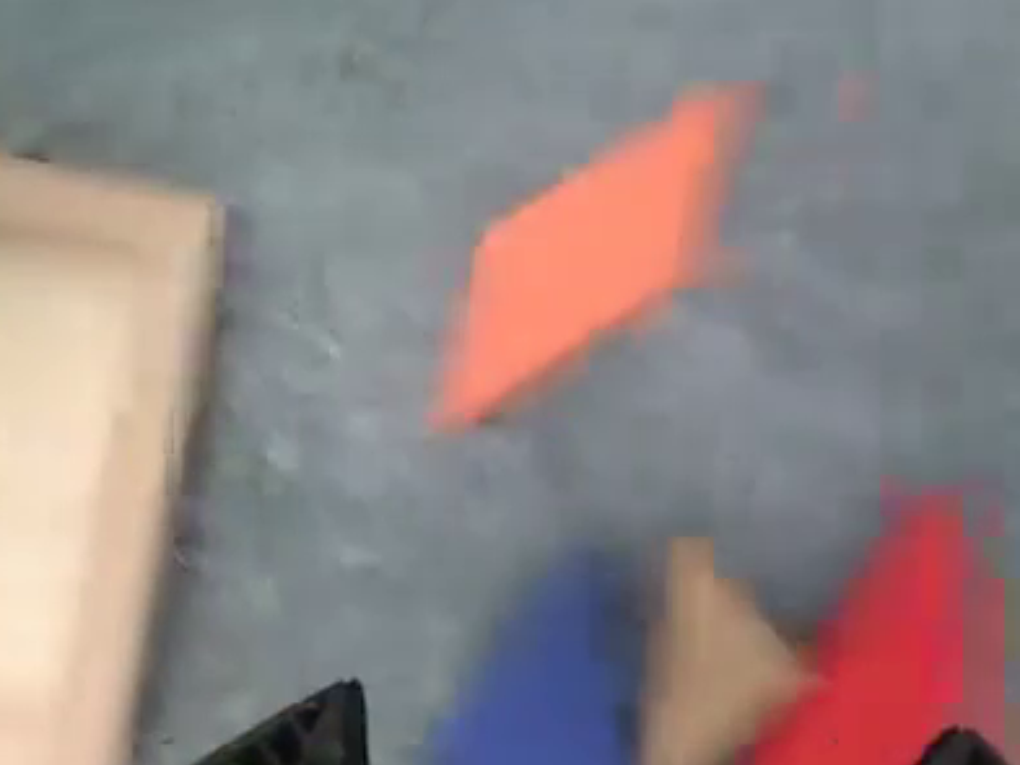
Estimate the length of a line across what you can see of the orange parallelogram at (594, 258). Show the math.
Physical size: about 2.6 cm
Opposite edges: (548, 190), (635, 317)
Size in pixels = sqrt((635 - 548)^2 + (317 - 190)^2) = 154 px
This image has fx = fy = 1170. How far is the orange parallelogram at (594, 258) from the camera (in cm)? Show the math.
Distance from the camera = focal length * physical size / size in pixels = 1170 * 2.6 / 154 = 19.8 cm
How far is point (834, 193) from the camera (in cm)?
20.6
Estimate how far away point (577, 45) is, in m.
0.201
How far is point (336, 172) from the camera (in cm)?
19.7
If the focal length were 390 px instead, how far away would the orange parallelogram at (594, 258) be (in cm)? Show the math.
Distance from the camera = focal length * physical size / size in pixels = 390 * 2.6 / 154 = 6.6 cm
